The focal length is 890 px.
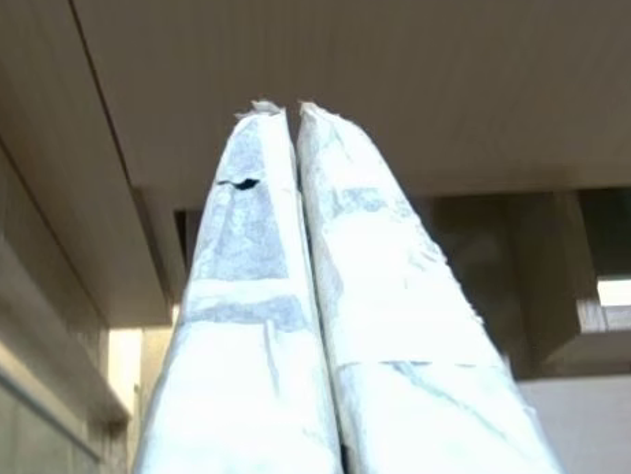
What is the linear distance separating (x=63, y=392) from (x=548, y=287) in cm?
36.4

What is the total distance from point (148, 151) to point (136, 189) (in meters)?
0.050

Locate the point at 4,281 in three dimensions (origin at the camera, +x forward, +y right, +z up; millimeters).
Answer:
(462, -168, -25)

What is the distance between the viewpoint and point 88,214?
0.510 metres

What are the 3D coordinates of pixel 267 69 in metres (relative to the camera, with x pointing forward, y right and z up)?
(0.385, -0.022, 0.073)

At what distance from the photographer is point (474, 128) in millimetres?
463

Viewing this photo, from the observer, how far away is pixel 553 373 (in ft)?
2.337

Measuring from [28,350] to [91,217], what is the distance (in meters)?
0.111

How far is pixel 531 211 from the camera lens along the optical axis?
0.659 metres

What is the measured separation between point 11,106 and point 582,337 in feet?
1.389

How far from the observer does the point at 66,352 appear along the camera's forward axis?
23.82 inches

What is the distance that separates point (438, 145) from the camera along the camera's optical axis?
481mm

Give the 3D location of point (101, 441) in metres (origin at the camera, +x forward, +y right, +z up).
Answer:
(0.806, -0.199, -0.189)

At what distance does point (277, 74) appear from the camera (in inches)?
15.38

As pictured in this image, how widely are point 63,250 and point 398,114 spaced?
0.243 meters

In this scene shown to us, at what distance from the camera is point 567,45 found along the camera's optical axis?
39.5cm

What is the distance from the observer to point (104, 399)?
75.2 centimetres
